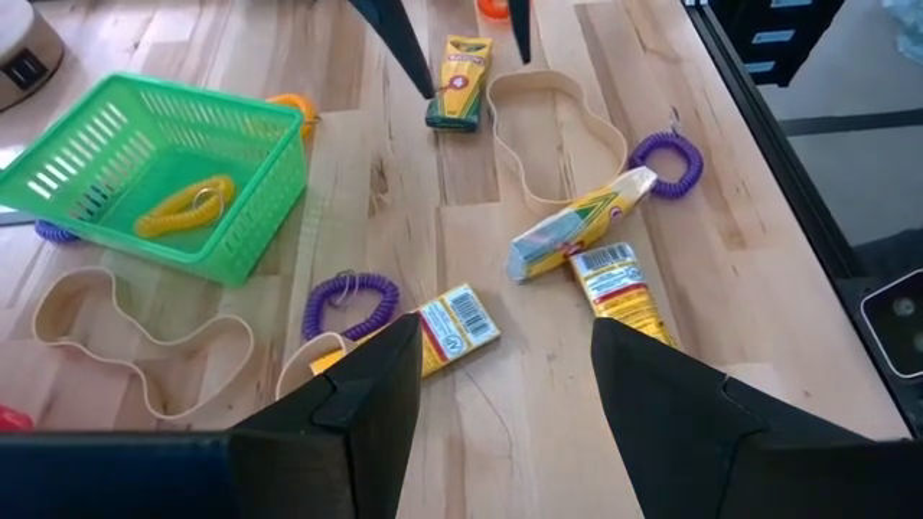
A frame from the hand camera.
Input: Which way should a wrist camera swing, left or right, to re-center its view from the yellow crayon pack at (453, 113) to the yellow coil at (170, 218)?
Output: left
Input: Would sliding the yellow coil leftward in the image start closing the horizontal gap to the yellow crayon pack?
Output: no
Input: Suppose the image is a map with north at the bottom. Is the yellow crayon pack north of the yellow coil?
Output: no
